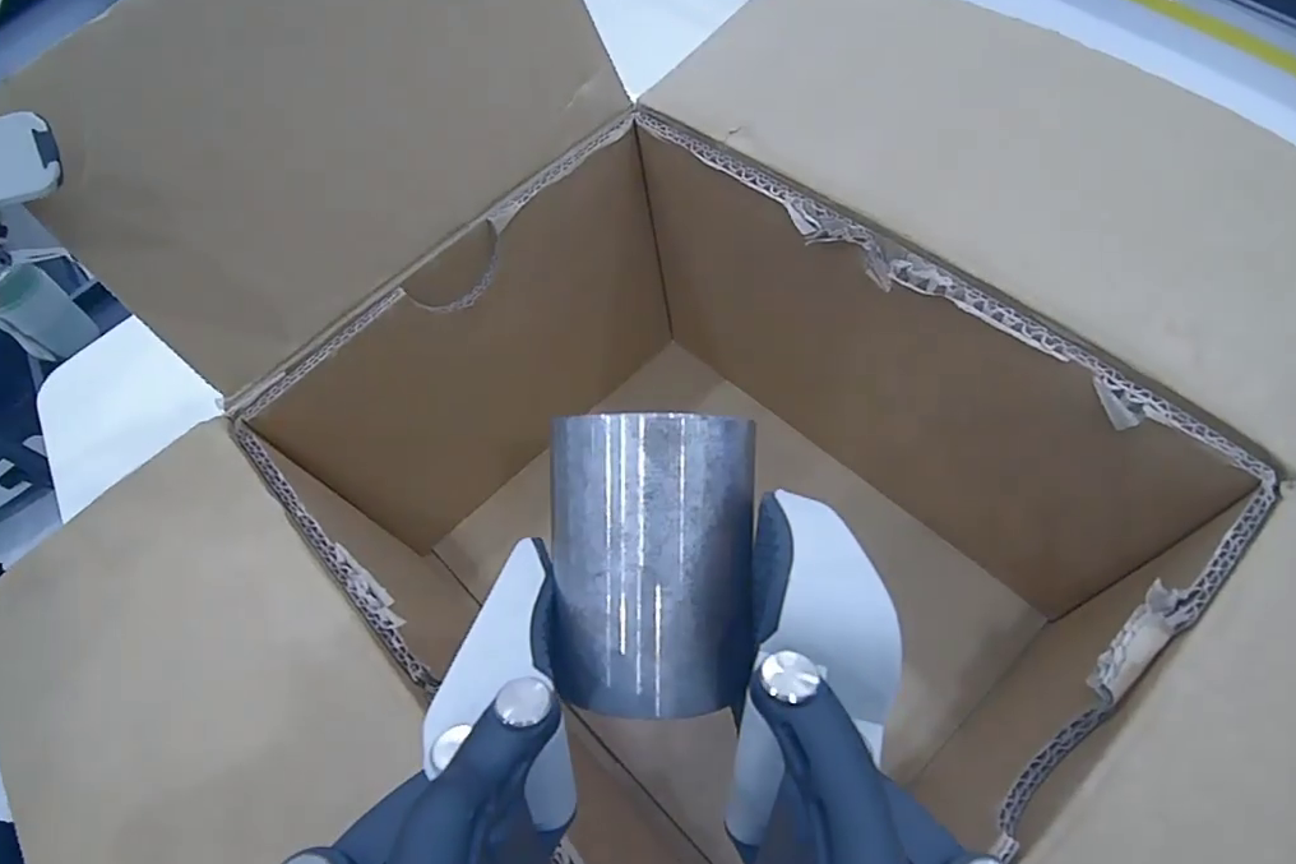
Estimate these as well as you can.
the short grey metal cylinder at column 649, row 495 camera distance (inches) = 4
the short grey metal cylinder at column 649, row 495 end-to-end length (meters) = 0.05
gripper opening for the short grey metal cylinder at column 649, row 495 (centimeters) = 3
